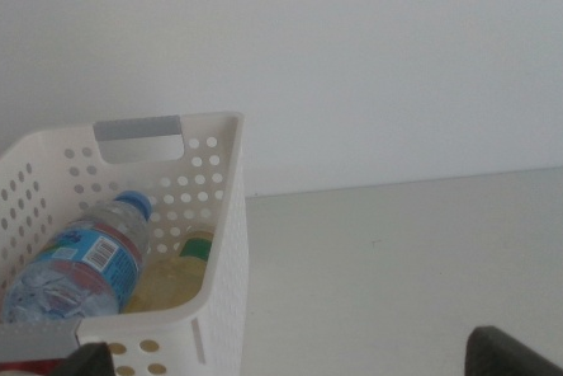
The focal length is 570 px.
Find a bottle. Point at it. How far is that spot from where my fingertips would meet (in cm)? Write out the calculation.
Where the fingertips would meet: pixel (301, 369), depth ≈ 11.9 cm
Bottle: pixel (76, 283), depth ≈ 36.8 cm
Forward = object depth - fingertip depth = 36.8 - 11.9 = 24.9 cm
Right of the fingertips ≈ -13.6 cm
Down from the fingertips ≈ 0.5 cm
Total distance = sqrt(forward^2 + right^2 + down^2) = sqrt(24.9^2 + (-13.6)^2 + 0.5^2) = 28.4 cm
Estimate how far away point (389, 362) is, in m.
0.41
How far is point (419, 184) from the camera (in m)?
0.65
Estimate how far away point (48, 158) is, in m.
0.50
